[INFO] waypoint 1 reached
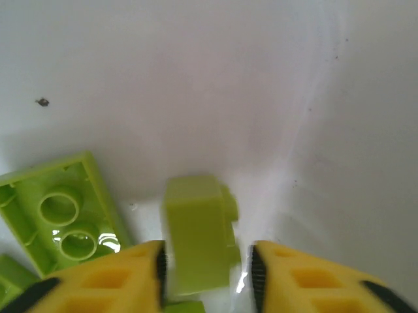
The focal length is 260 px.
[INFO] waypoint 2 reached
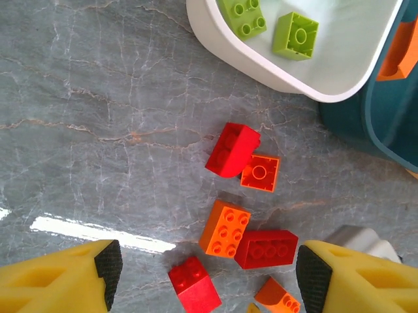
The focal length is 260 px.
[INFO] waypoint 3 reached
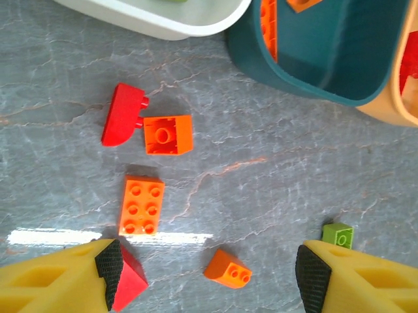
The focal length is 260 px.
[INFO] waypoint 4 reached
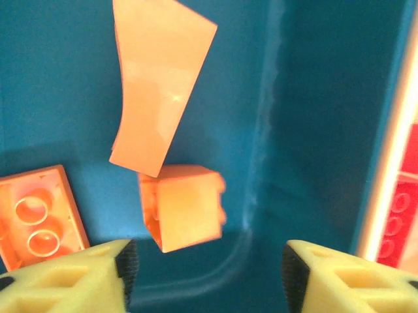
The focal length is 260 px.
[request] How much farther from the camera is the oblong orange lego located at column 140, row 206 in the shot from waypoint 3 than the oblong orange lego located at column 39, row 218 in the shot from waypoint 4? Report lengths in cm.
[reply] 10.3
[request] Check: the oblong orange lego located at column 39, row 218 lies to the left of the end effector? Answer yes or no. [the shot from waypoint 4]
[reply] yes
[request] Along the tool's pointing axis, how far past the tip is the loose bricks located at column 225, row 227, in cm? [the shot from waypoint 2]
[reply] 11.6
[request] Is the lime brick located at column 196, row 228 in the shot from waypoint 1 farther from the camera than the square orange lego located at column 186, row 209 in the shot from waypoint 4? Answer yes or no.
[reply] no
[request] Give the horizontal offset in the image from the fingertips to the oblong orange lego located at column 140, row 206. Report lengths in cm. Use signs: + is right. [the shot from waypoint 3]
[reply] -5.7
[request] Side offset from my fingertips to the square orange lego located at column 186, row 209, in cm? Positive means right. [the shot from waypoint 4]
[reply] -1.0
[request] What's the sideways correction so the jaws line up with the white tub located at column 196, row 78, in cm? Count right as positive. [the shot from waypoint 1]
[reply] -0.5
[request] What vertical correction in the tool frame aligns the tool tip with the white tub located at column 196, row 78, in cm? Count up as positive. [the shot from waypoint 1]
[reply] 5.7
